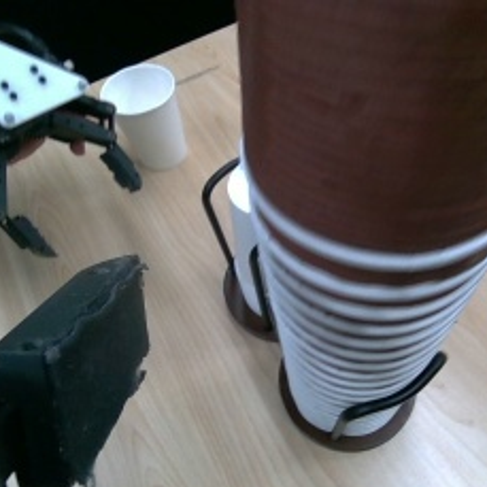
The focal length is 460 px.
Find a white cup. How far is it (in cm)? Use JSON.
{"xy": [141, 88], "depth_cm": 48.7}
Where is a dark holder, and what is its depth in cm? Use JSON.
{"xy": [256, 324], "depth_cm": 39.4}
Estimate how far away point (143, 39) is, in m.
1.372
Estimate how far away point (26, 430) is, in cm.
6.6
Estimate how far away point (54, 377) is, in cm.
6.4
